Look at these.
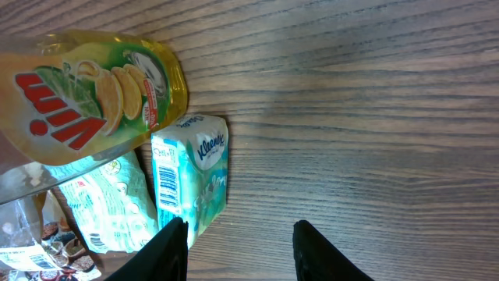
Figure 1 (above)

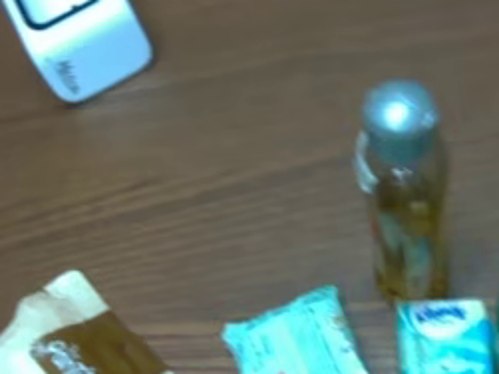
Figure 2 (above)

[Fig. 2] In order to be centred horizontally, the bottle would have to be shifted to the left.
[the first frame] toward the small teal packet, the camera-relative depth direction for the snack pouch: closer
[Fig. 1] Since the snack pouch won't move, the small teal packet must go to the left in the image to meet it.
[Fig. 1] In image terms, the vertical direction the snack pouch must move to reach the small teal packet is up.
